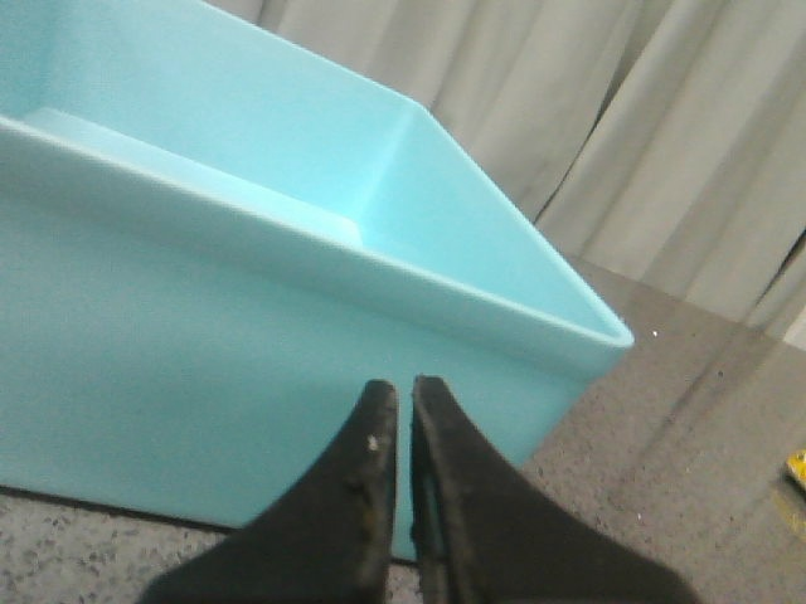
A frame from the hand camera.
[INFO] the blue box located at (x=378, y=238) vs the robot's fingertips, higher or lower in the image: Higher.
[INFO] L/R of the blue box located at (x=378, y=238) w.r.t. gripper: Left.
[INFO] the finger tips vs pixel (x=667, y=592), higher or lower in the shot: Higher.
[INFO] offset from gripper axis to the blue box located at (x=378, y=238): Left: 1.2cm, then down: 4.9cm.
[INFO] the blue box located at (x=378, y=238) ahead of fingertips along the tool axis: 29.8cm.
